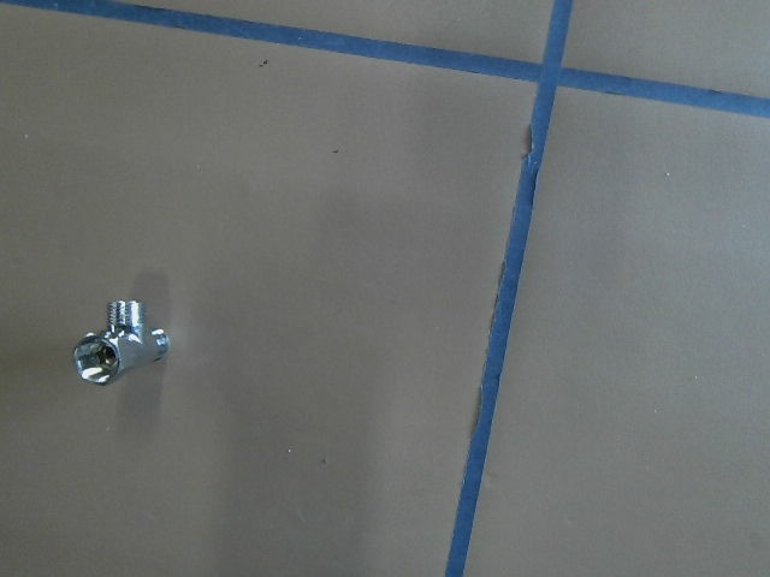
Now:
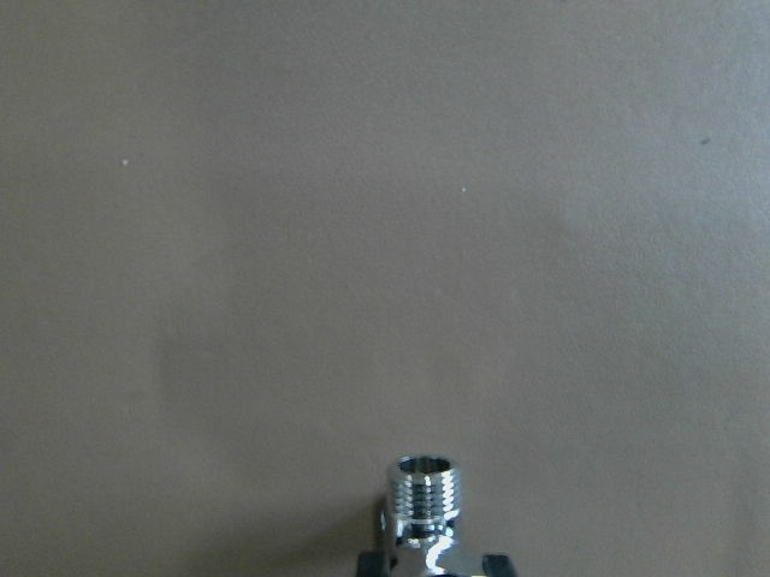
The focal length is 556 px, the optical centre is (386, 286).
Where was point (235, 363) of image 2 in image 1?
[68, 248]
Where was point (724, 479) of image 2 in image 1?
[331, 349]
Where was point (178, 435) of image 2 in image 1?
[35, 283]
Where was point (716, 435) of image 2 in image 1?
[328, 323]
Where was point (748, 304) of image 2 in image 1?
[353, 248]
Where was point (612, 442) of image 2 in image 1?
[267, 319]
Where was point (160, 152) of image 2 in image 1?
[42, 131]
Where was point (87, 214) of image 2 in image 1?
[3, 161]
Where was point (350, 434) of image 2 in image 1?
[123, 295]
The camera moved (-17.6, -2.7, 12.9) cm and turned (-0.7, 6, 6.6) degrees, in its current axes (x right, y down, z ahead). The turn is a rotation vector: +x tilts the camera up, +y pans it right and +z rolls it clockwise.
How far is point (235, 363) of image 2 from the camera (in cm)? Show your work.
Match in image 1: (68, 248)
Lens distortion: small
Without the rotation = (68, 248) rotated by (0.7, -6, -6.6) degrees = (-18, 281)
Parallax in x = -18 − 235 = -253 px
Pixels from centre = -18 − 386 = -404 px
Depth = (focal length × move right − pixels from centre × move ahead) ÷ parallax = (556 × (-17.6) − (-404) × 12.9) ÷ (-253) = (-9785.6 − (-5211.6)) ÷ (-253) = -4574 ÷ (-253) = 18.1 cm
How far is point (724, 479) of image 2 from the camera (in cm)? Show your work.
Match in image 1: (331, 349)
Lens distortion: small
Without the rotation = (331, 349) rotated by (0.7, -6, -6.6) degrees = (279, 352)
Parallax in x = 279 − 724 = -445 px
Pixels from centre = 279 − 386 = -107 px
Depth = (focal length × move right − pixels from centre × move ahead) ÷ parallax = (556 × (-17.6) − (-107) × 12.9) ÷ (-445) = (-9785.6 − (-1380.3)) ÷ (-445) = -8405.3 ÷ (-445) = 18.9 cm
